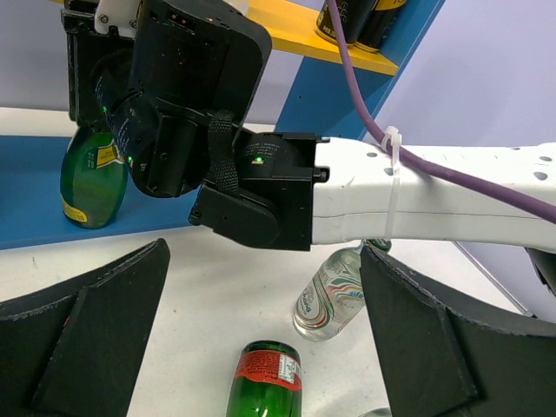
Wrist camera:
viewer distance to the point at [388, 217]	211mm.
more distant: the point at [320, 251] or the point at [245, 263]	The point at [320, 251].
sensor-to-point at [58, 72] distance	534mm.
range to the point at [351, 211]	211mm.
depth reading for the point at [308, 169]	208mm.
range to the point at [254, 379]	298mm.
